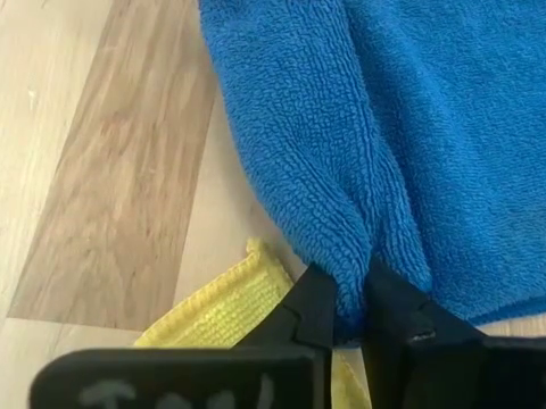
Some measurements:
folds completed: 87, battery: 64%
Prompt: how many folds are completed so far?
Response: 87 folds have been completed.

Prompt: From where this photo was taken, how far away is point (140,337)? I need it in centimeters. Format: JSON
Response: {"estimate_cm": 10.1}

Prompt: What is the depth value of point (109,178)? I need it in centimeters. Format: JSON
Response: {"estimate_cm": 11.8}

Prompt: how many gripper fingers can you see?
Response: Two

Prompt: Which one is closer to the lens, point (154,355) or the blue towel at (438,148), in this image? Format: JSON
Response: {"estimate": "point (154,355)"}

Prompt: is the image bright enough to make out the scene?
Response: Yes, it's well lit

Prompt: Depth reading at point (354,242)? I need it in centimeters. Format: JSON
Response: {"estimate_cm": 9.4}

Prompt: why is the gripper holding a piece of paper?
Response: It's not paper, the gripper is holding a fabric towel.

